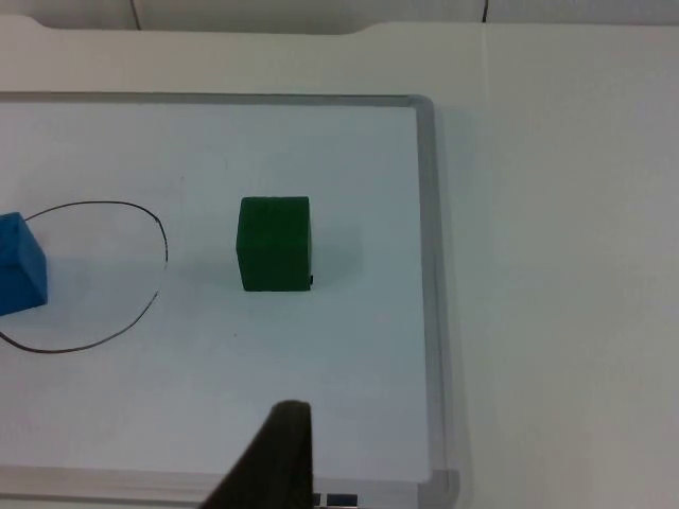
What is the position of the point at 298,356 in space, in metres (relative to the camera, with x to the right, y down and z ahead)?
(-0.027, 0.057, 0.434)

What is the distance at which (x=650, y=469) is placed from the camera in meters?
0.381

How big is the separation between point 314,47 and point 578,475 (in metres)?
0.491

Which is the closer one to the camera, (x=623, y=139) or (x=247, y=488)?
(x=247, y=488)

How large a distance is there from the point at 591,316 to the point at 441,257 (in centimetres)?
11.2

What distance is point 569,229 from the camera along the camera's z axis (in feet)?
1.648

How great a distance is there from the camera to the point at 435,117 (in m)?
0.596

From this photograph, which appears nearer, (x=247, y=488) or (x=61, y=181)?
(x=247, y=488)

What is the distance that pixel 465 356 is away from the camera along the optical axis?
434mm

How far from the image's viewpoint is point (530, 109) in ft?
1.962

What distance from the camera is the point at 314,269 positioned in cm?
48.1

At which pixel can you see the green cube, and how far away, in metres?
(274, 242), 0.431 metres

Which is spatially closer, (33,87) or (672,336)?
(672,336)

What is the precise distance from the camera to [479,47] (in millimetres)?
665

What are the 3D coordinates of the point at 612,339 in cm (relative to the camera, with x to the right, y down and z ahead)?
(18.4, 4.5, 43.8)

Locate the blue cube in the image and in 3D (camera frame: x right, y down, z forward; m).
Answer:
[19,266], at (-0.210, -0.004, 0.430)

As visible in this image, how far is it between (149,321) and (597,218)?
348mm

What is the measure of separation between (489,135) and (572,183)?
0.087 meters

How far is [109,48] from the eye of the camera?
0.688m
